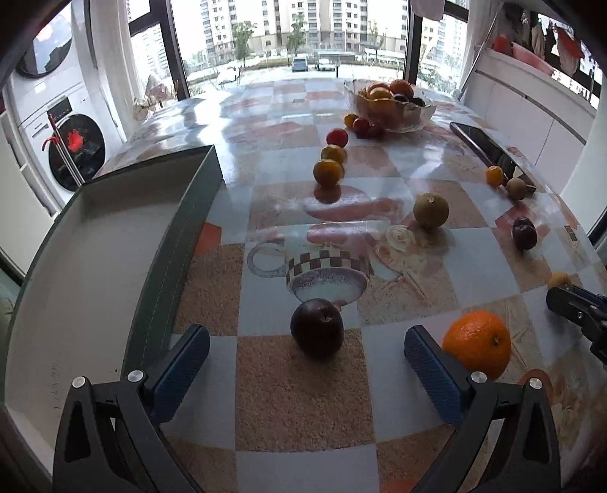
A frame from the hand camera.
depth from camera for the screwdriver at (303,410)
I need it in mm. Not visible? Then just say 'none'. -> none
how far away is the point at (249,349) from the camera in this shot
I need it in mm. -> 113
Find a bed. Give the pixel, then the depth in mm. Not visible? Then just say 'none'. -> none
